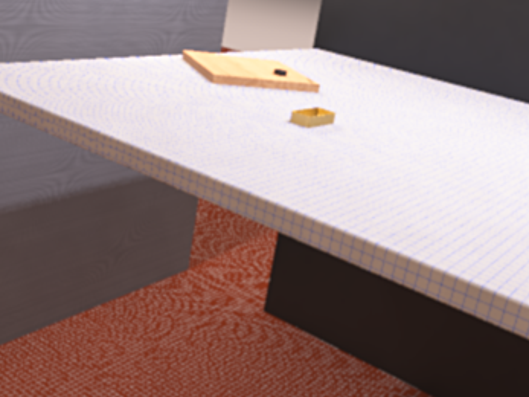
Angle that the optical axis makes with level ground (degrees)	20
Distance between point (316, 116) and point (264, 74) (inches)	11.7
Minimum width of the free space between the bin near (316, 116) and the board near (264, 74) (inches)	7.4
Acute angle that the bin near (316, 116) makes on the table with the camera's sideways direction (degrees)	53
